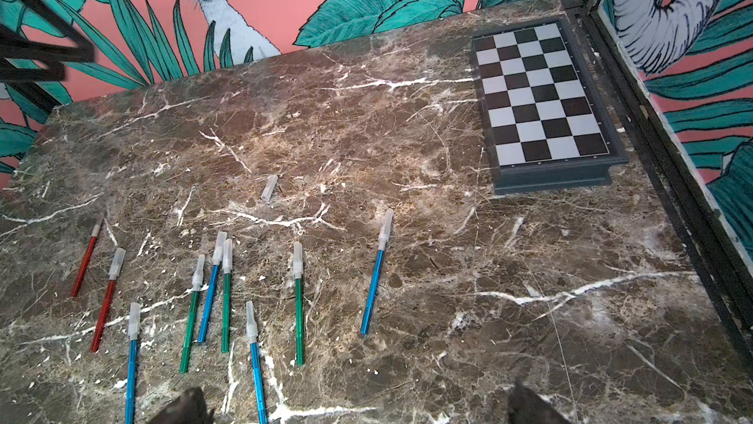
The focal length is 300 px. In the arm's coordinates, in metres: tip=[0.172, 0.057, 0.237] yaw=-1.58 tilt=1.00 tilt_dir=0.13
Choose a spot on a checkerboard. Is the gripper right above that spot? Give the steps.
Checkerboard: at (543, 110)
Going straight down, the gripper lands at: (407, 410)
Gap right in the image ≈ 0.192 m
Gap up in the image ≈ 0.297 m
Image right, in the arm's axes = (cos(yaw), sin(yaw)) = (cos(-1.58), sin(-1.58)) = (-0.009, -1.000)
Image up, in the arm's axes = (-sin(yaw), cos(yaw)) = (1.000, -0.009)
Move = gap right × image right + gap up × image up = 0.192 × (-0.009, -1.000) + 0.297 × (1.000, -0.009) = (0.295, -0.195) m
Goal = tip + move = (0.172, 0.057) + (0.295, -0.195) = (0.467, -0.138) m
Distance to move = √(0.295² + (-0.195)²) = 0.354 m
Lined up (within 0.02 m)? 0.354 ≥ 0.02, so no
